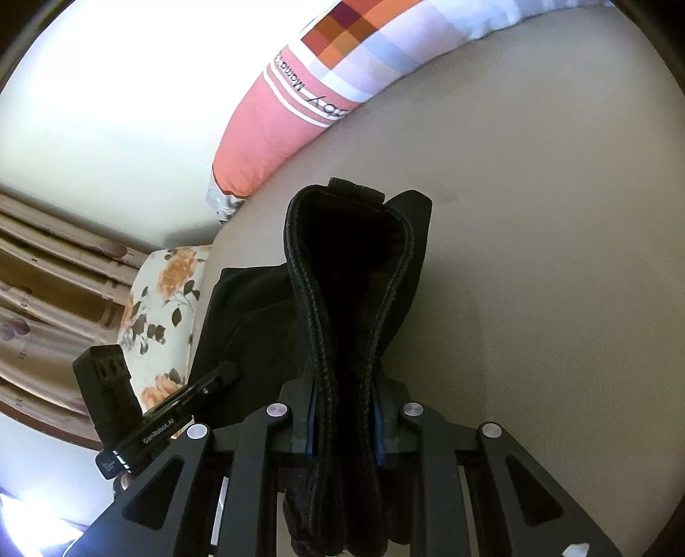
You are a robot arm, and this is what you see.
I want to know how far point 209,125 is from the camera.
44.8 centimeters
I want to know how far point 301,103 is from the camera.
32.1 centimeters
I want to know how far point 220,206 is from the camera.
61.0 centimeters
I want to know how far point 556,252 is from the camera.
11.7 centimeters
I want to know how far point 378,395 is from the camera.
8.6 centimeters
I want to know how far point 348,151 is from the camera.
31.8 centimeters
